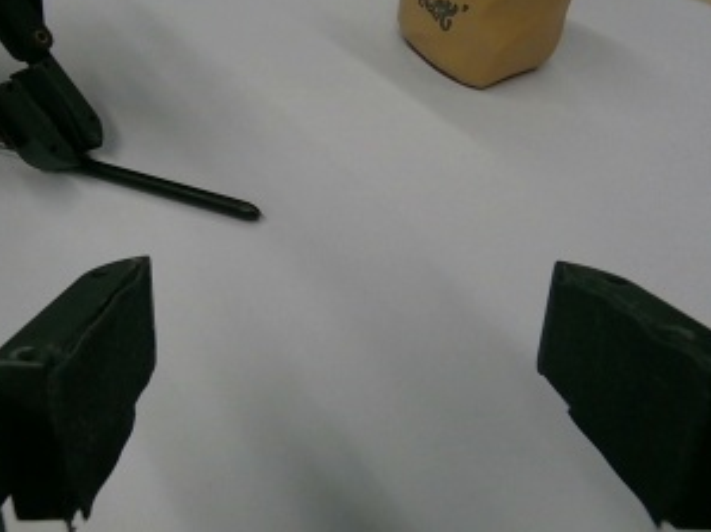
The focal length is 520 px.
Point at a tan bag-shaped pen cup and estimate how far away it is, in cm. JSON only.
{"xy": [481, 13], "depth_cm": 23.3}
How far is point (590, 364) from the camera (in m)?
0.084
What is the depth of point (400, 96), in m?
0.259
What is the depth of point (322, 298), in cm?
18.7
